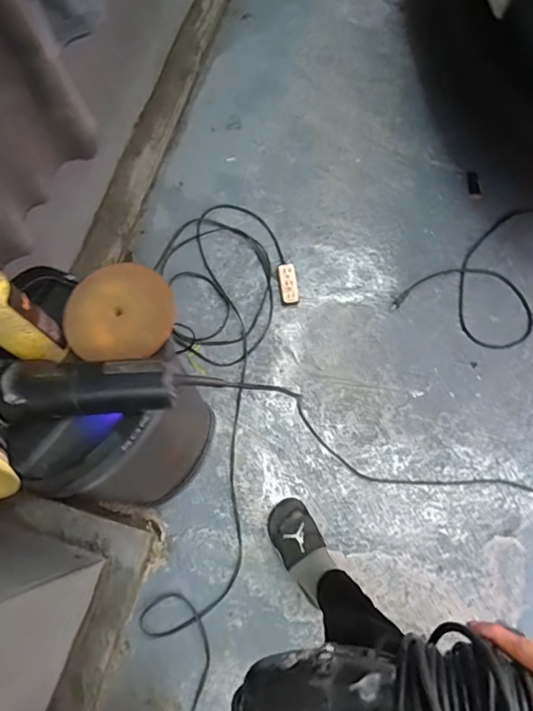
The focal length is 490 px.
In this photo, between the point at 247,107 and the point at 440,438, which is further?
the point at 247,107

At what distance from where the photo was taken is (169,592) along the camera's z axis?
3.479 feet

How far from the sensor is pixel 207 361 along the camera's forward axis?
1214 millimetres

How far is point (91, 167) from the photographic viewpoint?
115.1 centimetres

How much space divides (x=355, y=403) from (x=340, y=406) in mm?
38

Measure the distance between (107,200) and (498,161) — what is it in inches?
39.35

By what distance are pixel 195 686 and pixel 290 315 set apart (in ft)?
2.775

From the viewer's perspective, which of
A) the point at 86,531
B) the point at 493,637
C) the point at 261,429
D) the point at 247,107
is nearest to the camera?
the point at 493,637

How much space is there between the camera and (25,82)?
491 millimetres

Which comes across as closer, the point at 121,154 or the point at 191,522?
the point at 191,522

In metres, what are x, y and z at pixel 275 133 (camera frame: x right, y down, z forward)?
(0.025, -0.612, 1.354)

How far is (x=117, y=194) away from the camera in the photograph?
1.232m

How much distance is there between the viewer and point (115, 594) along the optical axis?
1.014 metres

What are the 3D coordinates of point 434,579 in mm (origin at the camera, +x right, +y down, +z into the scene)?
(375, 501, 1101)

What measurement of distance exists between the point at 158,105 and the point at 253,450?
92.6 centimetres

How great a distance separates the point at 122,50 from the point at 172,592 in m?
1.252

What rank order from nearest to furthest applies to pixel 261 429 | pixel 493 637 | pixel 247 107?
pixel 493 637, pixel 261 429, pixel 247 107

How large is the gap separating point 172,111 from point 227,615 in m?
1.249

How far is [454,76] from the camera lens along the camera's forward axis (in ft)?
4.041

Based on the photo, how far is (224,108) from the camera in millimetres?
1359

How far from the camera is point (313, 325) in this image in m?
1.251

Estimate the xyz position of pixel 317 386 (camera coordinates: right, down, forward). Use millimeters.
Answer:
(124, 76, 1202)
